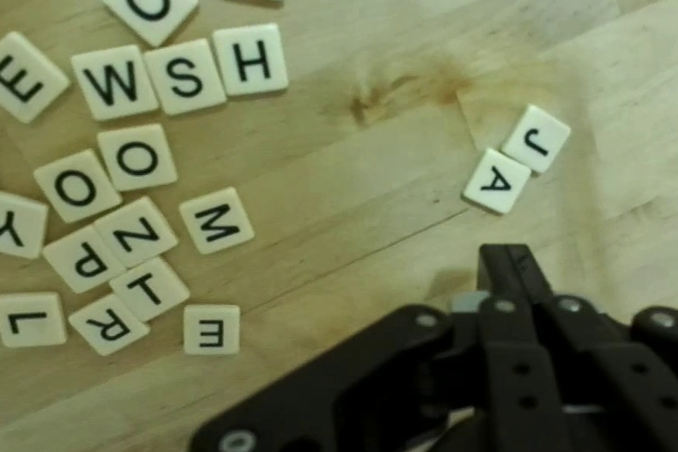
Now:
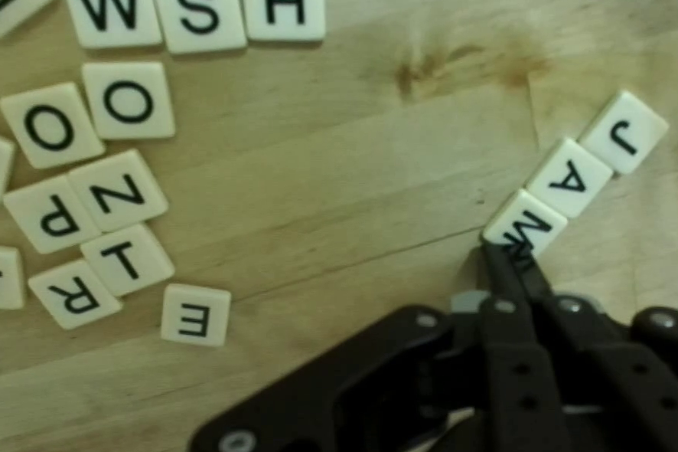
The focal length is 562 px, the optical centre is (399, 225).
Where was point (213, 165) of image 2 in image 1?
[211, 200]
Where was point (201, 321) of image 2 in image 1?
[217, 333]
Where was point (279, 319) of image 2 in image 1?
[282, 324]
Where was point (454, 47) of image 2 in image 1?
[393, 78]
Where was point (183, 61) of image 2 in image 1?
[177, 120]
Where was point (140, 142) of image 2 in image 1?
[150, 189]
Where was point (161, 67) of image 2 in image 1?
[160, 127]
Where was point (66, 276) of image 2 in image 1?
[100, 310]
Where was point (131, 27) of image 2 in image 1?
[133, 99]
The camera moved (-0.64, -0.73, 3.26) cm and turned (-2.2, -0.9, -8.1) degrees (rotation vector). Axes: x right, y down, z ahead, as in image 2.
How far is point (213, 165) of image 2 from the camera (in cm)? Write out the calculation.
In image 1: (211, 200)
Lens distortion: small
Without the rotation = (211, 200) rotated by (2.2, 0.9, 8.1) degrees = (227, 153)
Parallax in x = 227 - 213 = 14 px
Pixels from centre = 227 - 399 = -172 px
Depth = (focal length * move right - pixels from centre * move ahead) / parallax = (562 * (-0.64) - (-172) * 3.26) / 14 = (-359.68 - (-560.72)) / 14 = 201.04 / 14 = 14.4 cm
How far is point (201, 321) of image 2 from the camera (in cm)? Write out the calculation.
In image 1: (217, 333)
Lens distortion: small
Without the rotation = (217, 333) rotated by (2.2, 0.9, 8.1) degrees = (216, 285)
Parallax in y = 285 - 321 = -36 px
Pixels from centre = 285 - 225 = 60 px
Depth = (focal length * move down - pixels from centre * move ahead) / parallax = (562 * (-0.73) - 60 * 3.26) / (-36) = (-410.26 - 195.6) / (-36) = -605.86 / (-36) = 16.8 cm
